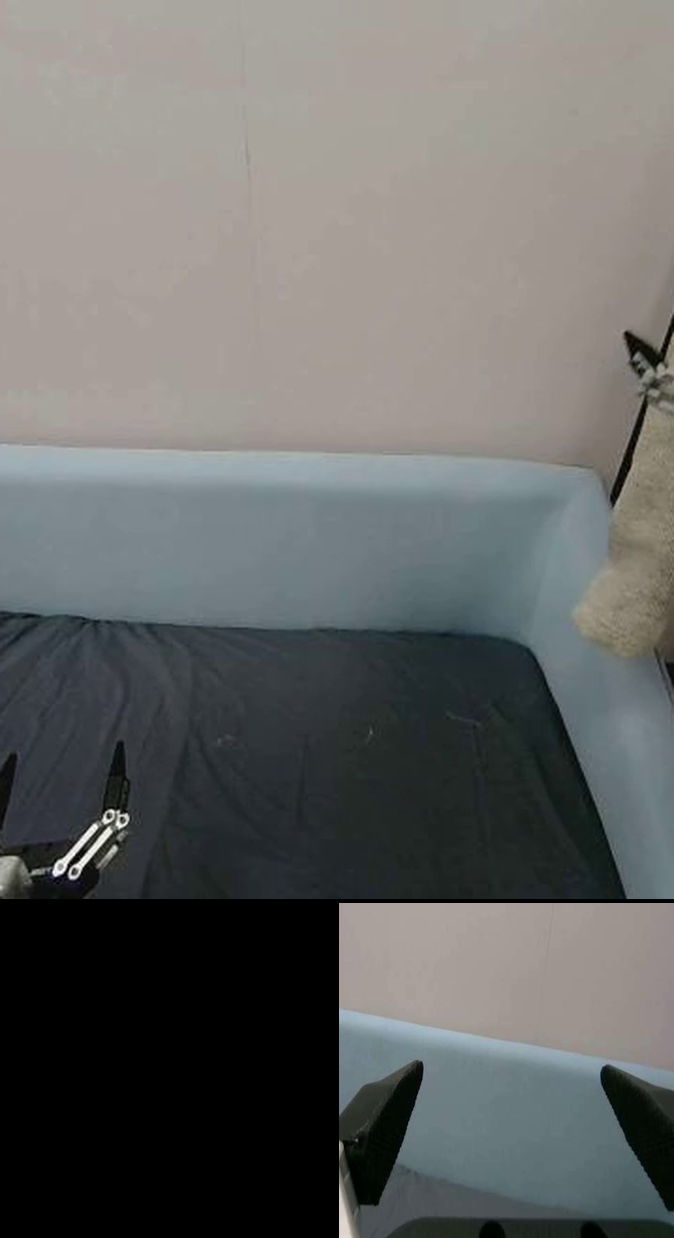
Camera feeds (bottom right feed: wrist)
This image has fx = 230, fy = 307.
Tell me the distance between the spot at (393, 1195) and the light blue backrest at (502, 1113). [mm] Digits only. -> 248
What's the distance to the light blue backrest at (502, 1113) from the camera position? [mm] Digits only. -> 404
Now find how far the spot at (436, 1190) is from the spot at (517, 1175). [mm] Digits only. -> 157
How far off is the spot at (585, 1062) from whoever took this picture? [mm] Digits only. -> 403
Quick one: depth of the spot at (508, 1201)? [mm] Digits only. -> 427
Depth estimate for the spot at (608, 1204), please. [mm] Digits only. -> 416
